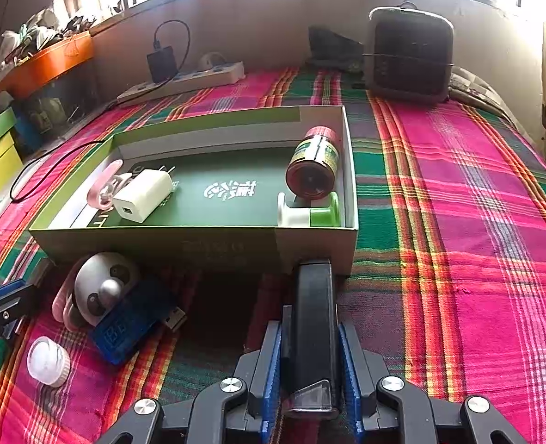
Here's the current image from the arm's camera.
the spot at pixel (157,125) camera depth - 10.1 in
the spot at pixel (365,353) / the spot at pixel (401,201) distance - 4.9 in
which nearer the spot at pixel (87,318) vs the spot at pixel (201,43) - The spot at pixel (87,318)
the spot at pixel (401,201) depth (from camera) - 7.1 in
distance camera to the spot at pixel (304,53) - 19.0 in
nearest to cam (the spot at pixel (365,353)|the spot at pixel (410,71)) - The spot at pixel (365,353)
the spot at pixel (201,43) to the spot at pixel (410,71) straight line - 16.4 in
